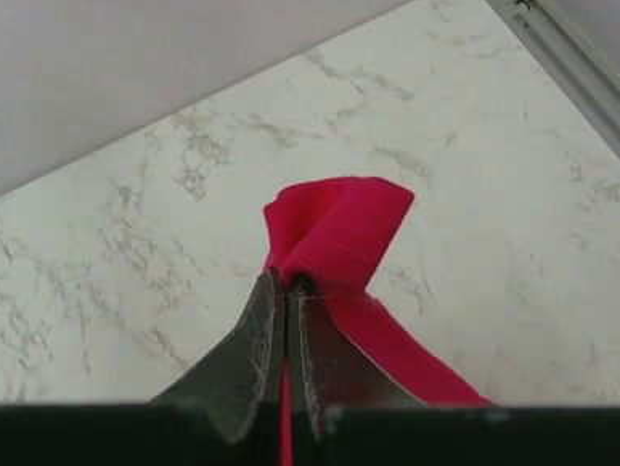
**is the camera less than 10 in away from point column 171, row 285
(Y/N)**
N

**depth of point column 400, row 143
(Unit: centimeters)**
61.1 cm

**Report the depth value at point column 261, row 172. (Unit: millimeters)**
642 mm

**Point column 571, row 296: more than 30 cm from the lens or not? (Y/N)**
Y

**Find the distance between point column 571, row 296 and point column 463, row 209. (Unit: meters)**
0.116 m

